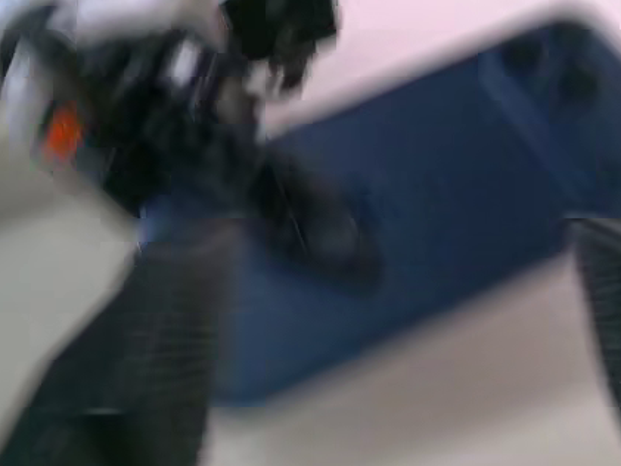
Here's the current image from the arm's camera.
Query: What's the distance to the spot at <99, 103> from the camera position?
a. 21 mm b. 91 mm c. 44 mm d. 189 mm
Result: d
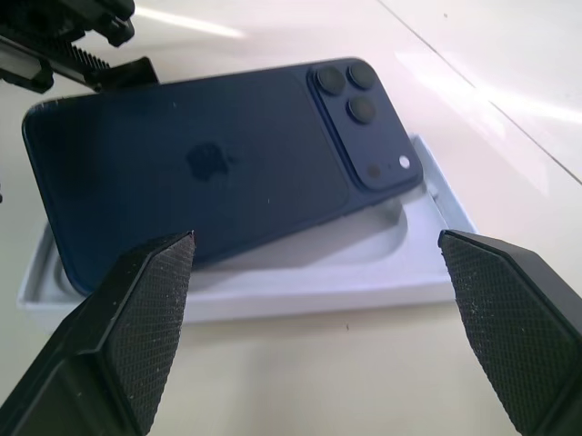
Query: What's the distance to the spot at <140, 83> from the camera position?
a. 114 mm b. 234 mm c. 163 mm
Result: c
